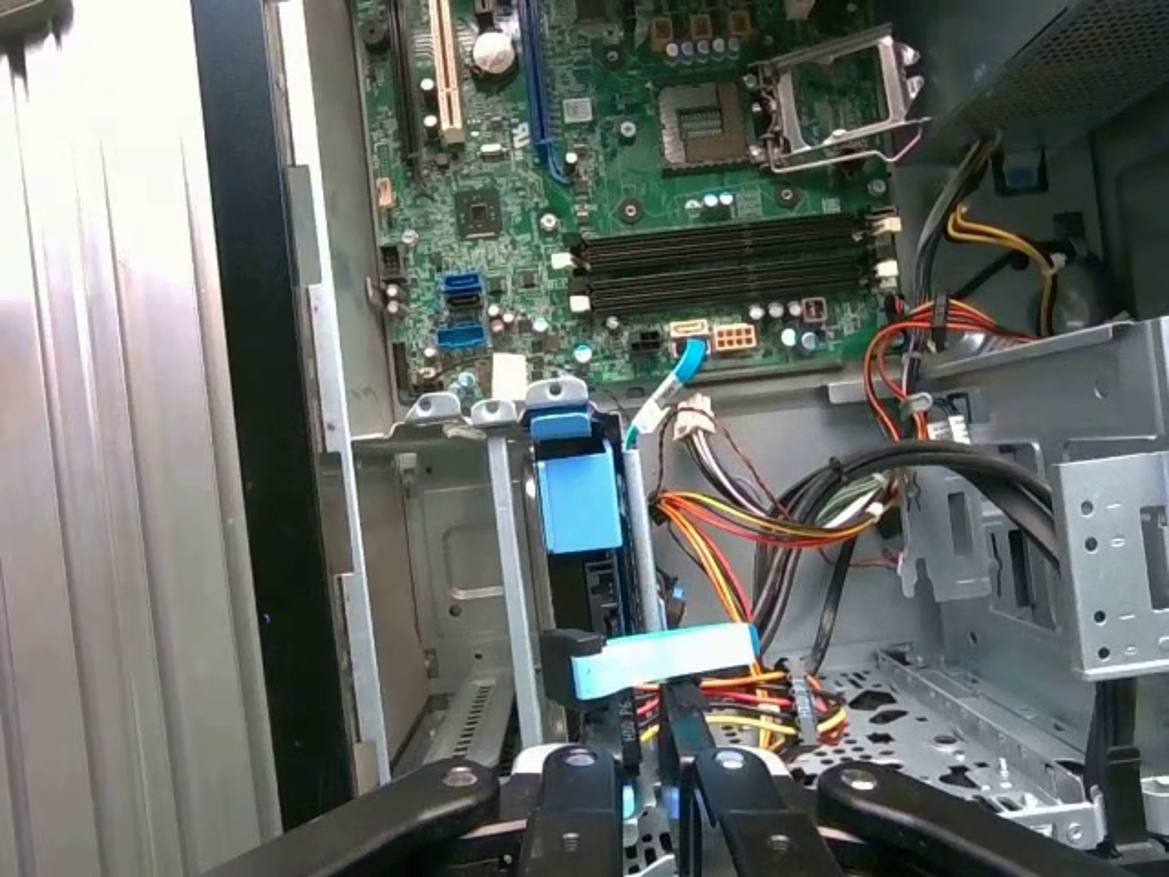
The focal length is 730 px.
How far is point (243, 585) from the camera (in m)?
0.360
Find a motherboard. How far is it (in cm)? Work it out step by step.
Pixel: (587, 209)
Opposite edges: (375, 201), (885, 168)
Span in pixels = sqrt((885 - 375)^2 + (201 - 168)^2) = 511 px
Real span: about 24.4 cm
Distance = focal length * real span / span in pixels = 730 * 24.4 / 511 = 34.9 cm
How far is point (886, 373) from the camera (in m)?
0.352
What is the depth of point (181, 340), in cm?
36.1
